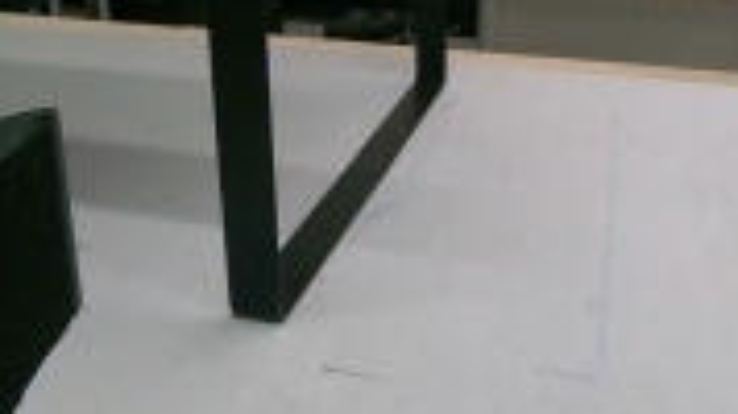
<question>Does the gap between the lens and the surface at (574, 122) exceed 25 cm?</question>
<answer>Yes</answer>
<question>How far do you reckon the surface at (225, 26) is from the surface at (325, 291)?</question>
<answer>~8.6 cm</answer>
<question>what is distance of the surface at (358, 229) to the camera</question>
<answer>~29.4 cm</answer>
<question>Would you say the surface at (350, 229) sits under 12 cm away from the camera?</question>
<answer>No</answer>
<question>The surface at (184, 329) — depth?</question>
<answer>~24.4 cm</answer>
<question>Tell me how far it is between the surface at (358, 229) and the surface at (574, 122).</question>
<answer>~13.3 cm</answer>
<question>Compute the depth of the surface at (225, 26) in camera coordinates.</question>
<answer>~21.0 cm</answer>
